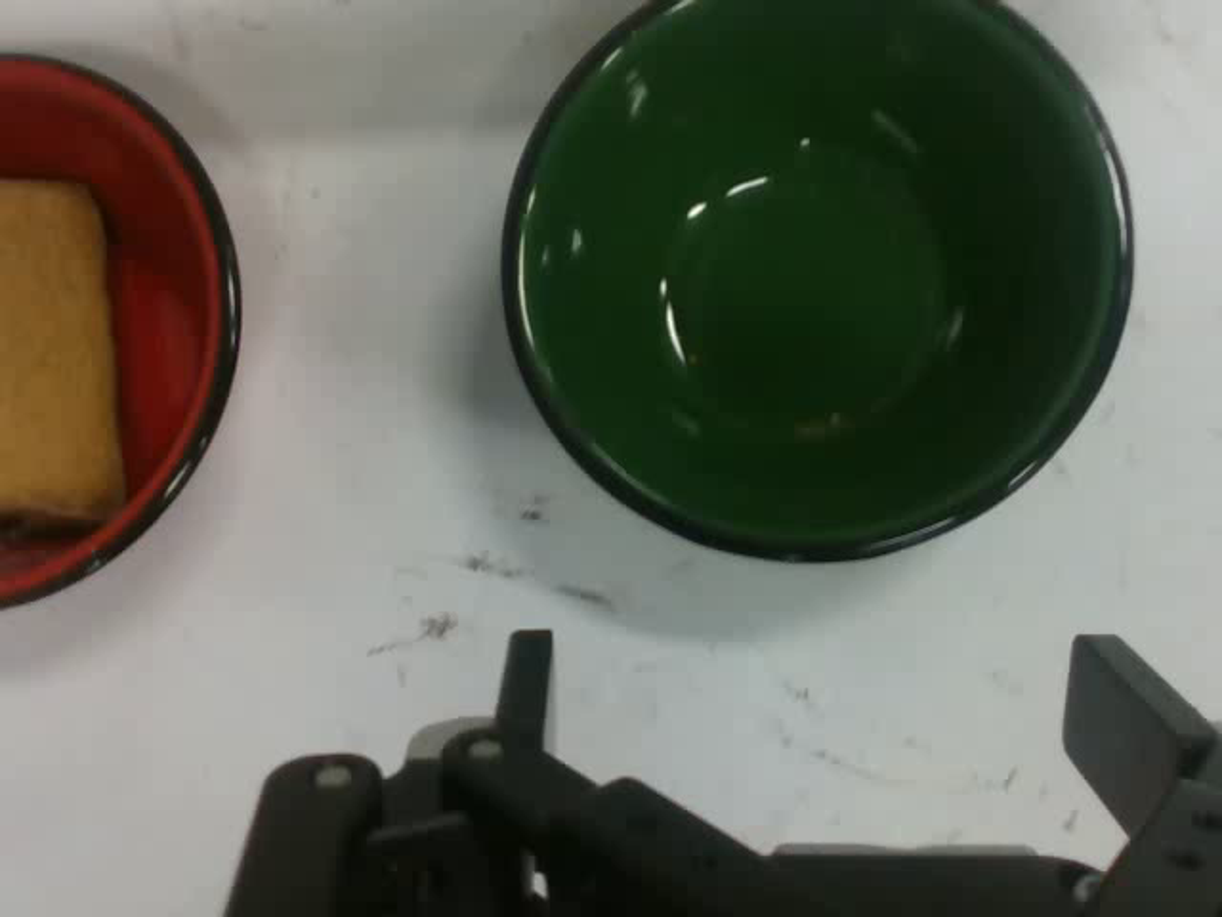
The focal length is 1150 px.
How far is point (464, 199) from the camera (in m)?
0.375
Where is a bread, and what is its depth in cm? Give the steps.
Pixel: (48, 344)
Edges: (63, 184), (63, 522)
Apparent span = 522 − 184 = 338 px
Actual span ≈ 10.2 cm
Depth = focal length × actual span ÷ apparent span = 1150 × 10.2 ÷ 338 = 34.7 cm
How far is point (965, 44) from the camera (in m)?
0.299
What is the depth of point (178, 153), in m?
0.317
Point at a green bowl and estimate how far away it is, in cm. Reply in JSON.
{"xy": [821, 268], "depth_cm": 34.8}
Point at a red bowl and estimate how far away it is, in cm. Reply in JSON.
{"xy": [178, 344], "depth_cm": 36.6}
